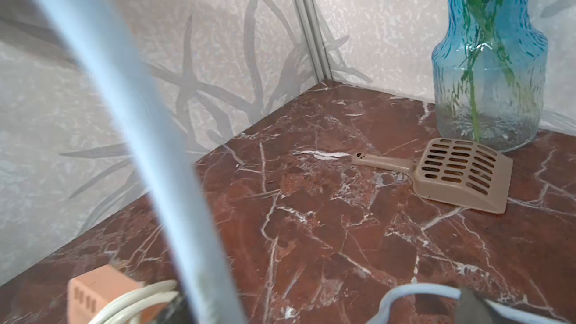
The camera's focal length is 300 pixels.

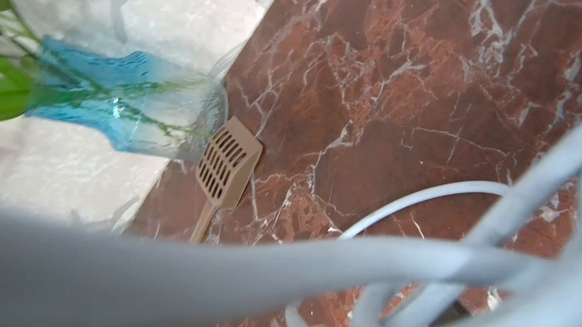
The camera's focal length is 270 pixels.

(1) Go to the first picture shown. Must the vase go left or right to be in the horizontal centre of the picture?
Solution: Left
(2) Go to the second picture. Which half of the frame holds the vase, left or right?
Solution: Left
